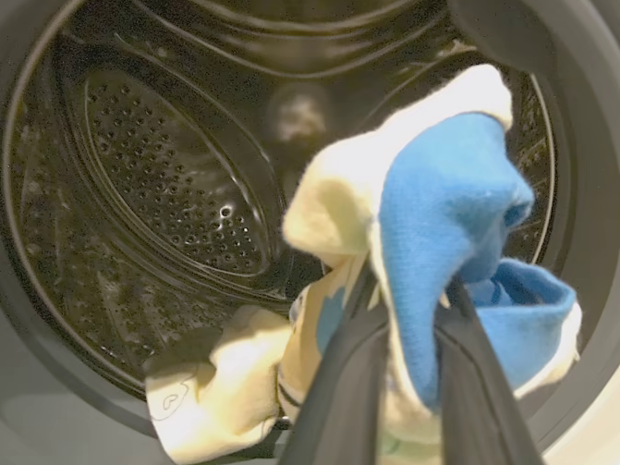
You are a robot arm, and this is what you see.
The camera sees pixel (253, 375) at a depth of 12.4 inches.
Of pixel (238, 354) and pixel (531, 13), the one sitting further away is pixel (238, 354).
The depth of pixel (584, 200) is 8.0 inches.
